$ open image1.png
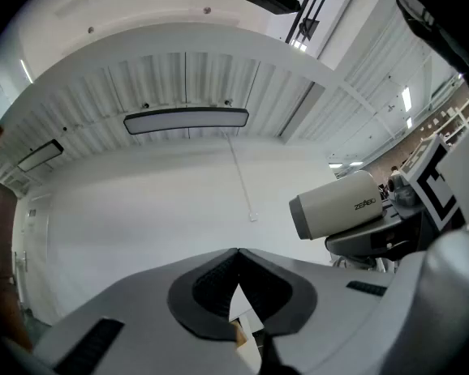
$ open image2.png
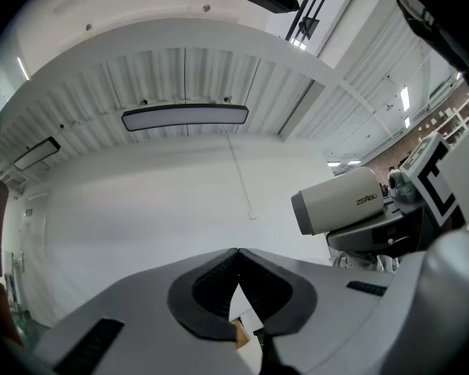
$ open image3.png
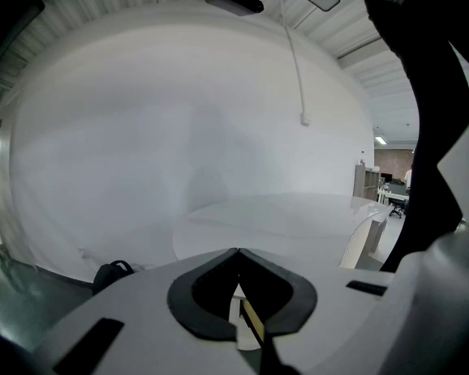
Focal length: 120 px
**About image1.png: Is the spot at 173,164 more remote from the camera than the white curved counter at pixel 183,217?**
yes

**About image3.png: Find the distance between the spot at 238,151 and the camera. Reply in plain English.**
From where the picture was taken, the spot at 238,151 is about 0.67 metres away.

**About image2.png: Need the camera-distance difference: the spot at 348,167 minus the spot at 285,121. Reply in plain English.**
The extra depth of the spot at 348,167 over the spot at 285,121 is 1.73 metres.

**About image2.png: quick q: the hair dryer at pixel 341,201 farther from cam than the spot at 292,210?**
no

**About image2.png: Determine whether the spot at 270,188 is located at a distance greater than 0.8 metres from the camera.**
yes

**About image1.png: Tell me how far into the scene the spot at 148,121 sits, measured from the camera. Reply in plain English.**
Looking through the camera, the spot at 148,121 is about 0.89 metres away.

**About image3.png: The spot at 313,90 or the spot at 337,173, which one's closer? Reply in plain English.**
Weighing the spot at 337,173 against the spot at 313,90 for camera distance, the nearer is the spot at 313,90.

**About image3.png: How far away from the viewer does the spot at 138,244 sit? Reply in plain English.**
The camera is separated from the spot at 138,244 by 0.57 metres.

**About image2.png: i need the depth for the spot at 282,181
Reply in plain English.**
Seen from the camera, the spot at 282,181 lies at a depth of 1.57 metres.

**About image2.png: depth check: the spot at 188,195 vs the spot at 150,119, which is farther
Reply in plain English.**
When the spot at 188,195 and the spot at 150,119 are compared by camera distance, the farther is the spot at 188,195.

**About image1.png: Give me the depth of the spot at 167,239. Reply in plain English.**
The distance between the lens and the spot at 167,239 is 1.06 metres.

